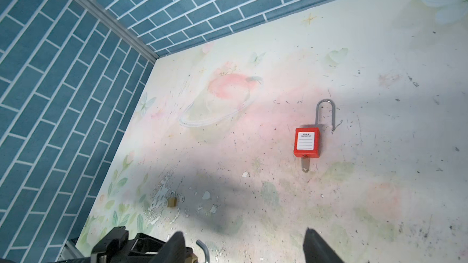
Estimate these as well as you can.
Operator: Quick sanity check: is the brass padlock seen at (171, 201) closer than 80 centimeters to the end effector tips? Return a boolean.
Robot: True
